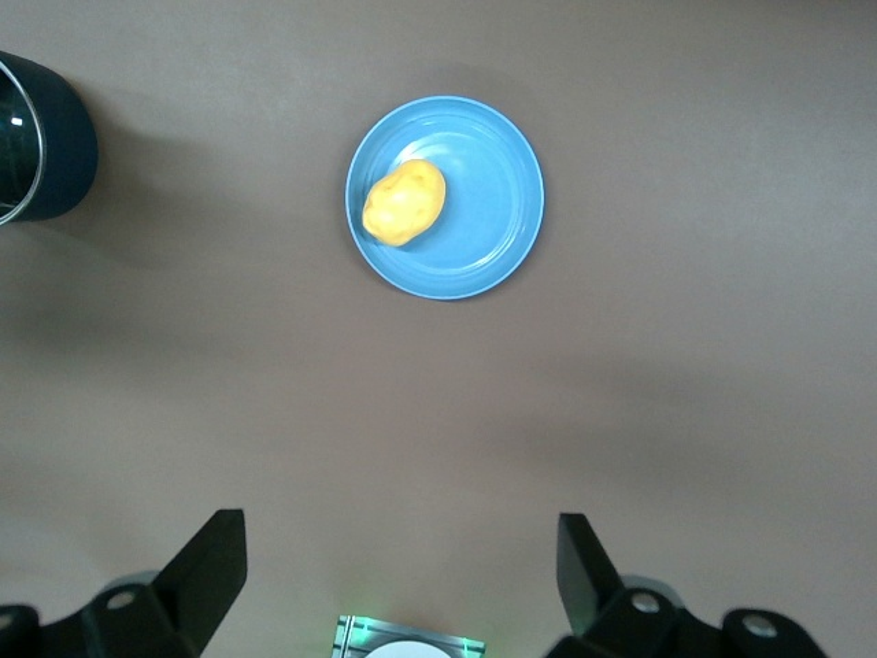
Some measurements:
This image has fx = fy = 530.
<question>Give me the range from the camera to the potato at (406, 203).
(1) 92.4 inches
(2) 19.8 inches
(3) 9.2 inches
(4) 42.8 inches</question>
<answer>2</answer>
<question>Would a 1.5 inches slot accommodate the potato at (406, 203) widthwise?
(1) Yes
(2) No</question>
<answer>2</answer>
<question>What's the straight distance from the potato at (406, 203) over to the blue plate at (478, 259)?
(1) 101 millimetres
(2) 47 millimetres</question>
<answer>1</answer>
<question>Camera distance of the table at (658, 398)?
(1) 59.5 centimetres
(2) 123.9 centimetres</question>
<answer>1</answer>
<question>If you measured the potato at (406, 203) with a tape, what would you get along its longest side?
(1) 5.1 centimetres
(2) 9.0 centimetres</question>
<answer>2</answer>
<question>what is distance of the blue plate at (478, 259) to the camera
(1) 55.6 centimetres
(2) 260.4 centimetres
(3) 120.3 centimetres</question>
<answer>1</answer>
